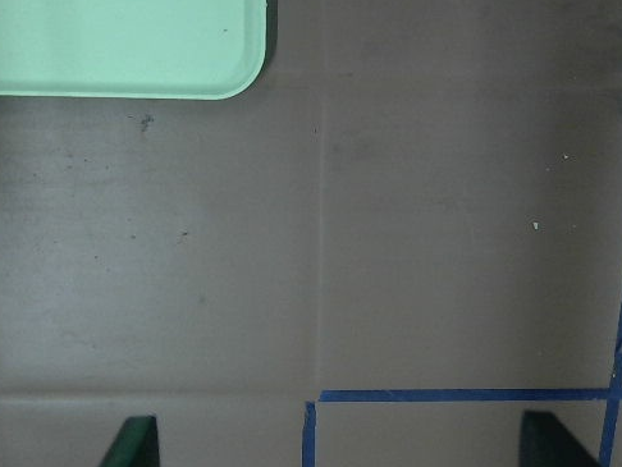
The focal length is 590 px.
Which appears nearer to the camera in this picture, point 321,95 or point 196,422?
point 321,95

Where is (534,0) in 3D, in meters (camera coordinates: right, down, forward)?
(0.149, -0.156, 0.397)

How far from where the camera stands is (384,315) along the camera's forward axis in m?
0.453

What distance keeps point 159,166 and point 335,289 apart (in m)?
0.156

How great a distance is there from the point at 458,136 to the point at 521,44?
7.3cm

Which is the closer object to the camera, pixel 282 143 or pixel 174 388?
pixel 282 143

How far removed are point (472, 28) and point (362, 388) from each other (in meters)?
0.276

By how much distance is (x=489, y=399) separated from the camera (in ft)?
1.567

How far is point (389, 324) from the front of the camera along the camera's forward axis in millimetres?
455

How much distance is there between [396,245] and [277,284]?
3.63 inches

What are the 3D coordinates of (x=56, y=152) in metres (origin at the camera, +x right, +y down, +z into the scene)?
(-0.176, -0.056, 0.404)

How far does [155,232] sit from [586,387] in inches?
14.00

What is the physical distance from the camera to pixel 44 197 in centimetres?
41.2

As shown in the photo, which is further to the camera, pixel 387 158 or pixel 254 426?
pixel 254 426

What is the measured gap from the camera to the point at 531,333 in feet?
1.522

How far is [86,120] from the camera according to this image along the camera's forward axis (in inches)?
15.73

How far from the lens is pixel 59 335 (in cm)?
44.1

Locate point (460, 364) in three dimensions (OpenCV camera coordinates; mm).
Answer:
(115, 101, 468)

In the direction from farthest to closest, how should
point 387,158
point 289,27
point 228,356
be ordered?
point 228,356, point 387,158, point 289,27

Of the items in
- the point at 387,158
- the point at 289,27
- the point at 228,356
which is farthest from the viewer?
the point at 228,356

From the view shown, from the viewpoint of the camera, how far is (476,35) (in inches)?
15.77

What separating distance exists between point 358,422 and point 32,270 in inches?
10.80

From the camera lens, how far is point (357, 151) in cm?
41.7
